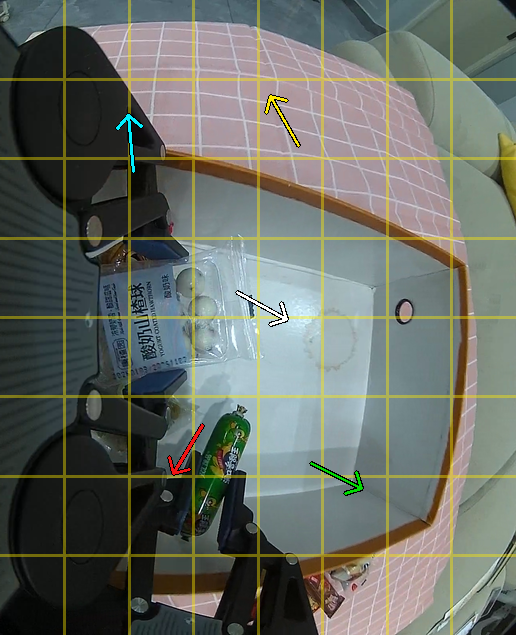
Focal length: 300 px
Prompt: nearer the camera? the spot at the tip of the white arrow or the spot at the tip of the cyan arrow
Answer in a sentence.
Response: When the spot at the tip of the white arrow and the spot at the tip of the cyan arrow are compared by distance to the camera, the closer is the spot at the tip of the cyan arrow.

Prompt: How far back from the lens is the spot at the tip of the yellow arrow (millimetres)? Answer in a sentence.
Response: The distance between the lens and the spot at the tip of the yellow arrow is 268 mm.

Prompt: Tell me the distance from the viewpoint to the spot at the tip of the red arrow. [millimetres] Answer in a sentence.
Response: The depth at the spot at the tip of the red arrow is 212 mm.

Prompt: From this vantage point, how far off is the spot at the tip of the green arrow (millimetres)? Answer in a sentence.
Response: The spot at the tip of the green arrow sits 247 mm from the camera.

